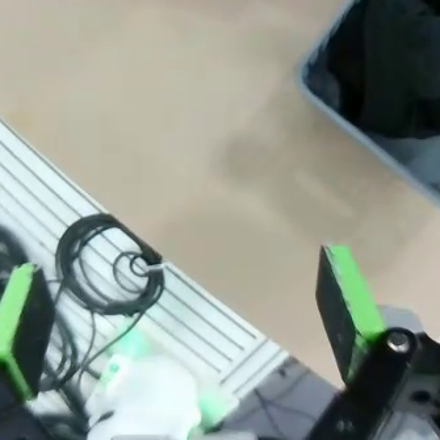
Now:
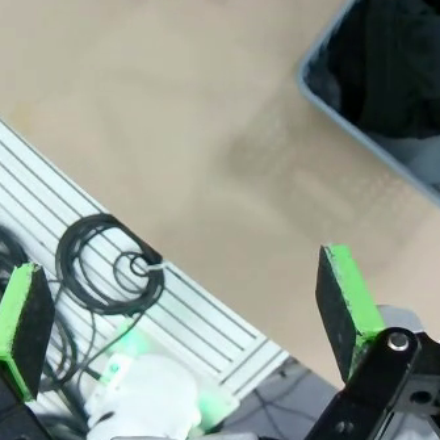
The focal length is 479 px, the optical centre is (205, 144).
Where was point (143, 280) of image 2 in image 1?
[143, 280]
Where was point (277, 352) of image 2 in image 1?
[277, 352]
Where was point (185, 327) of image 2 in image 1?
[185, 327]
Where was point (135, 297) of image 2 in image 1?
[135, 297]
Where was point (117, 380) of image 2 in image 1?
[117, 380]
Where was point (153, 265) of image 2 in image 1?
[152, 265]
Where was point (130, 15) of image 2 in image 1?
[130, 15]
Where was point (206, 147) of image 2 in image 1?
[206, 148]
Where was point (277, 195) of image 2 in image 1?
[277, 195]
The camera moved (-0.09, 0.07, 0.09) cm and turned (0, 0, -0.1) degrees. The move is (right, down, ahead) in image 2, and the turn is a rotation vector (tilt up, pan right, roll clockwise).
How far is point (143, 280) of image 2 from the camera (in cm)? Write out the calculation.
In image 1: (143, 280)
Lens distortion: small
Without the rotation = (143, 280) rotated by (0, 0, 0.1) degrees = (143, 280)
Parallax in x = 143 - 143 = 0 px, too small to triangulate
Depth ≈ 72.7 cm
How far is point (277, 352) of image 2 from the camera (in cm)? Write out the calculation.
In image 1: (277, 352)
Lens distortion: too large to triangulate
Depth ≈ 71.2 cm
